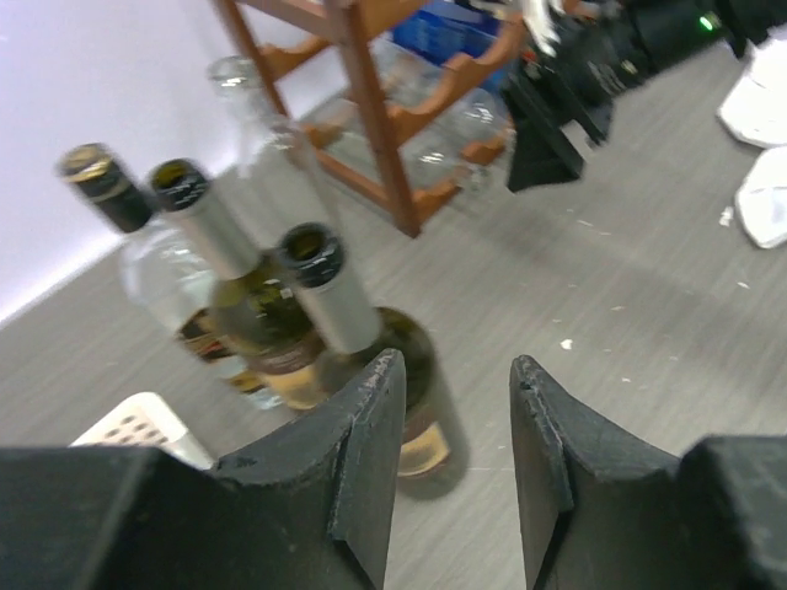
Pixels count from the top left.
[INFO] remaining stroke from the gripper tips to the bottle at (169, 279) (mm): 153
[INFO] the bottle at (169, 279) side-to-side offset from the jaws (mm; positive means right): -193
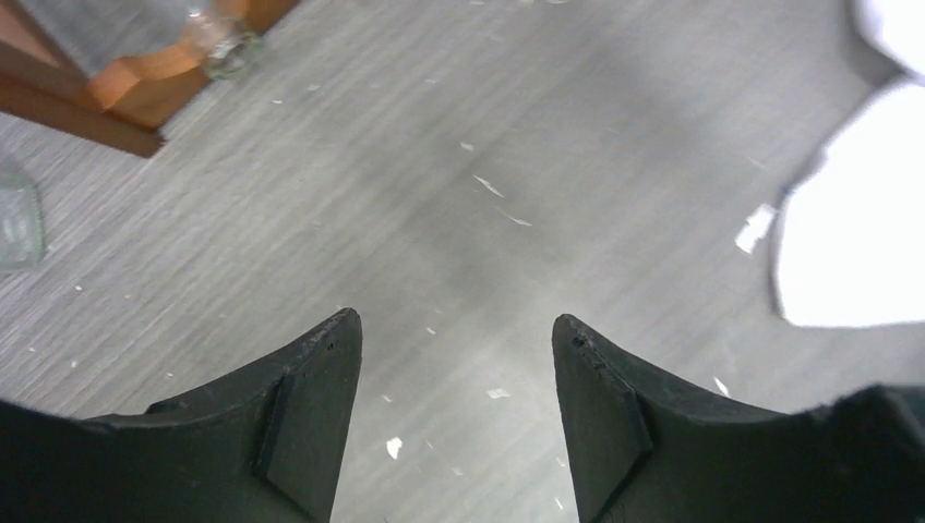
[INFO] remaining stroke from the gripper tips to the white cloth at (849, 271) (mm): 76
[INFO] the white cloth at (849, 271) side-to-side offset from the jaws (mm; count right as positive): 210
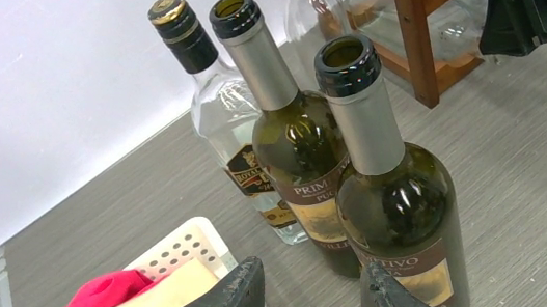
[INFO] remaining stroke from the gripper tips to the bottle at (300, 150) (mm): 147
[INFO] the bottle at (300, 150) side-to-side offset from the jaws (mm; count right as positive): -9
